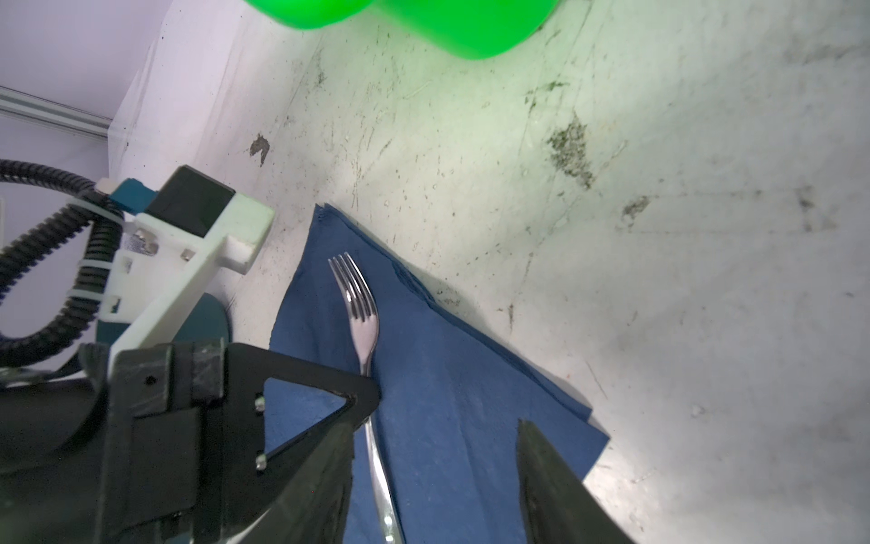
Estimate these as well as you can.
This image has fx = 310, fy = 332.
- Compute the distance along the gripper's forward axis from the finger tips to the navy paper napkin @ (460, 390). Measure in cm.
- About 4.2 cm
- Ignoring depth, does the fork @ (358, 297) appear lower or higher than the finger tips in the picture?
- Higher
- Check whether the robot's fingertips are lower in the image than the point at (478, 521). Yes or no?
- No
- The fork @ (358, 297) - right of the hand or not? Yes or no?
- No
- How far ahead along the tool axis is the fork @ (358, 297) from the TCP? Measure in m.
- About 0.098 m
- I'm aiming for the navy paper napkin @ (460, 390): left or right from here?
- Right
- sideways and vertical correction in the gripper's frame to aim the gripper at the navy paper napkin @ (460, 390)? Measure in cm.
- 1.6 cm right, then 2.8 cm down
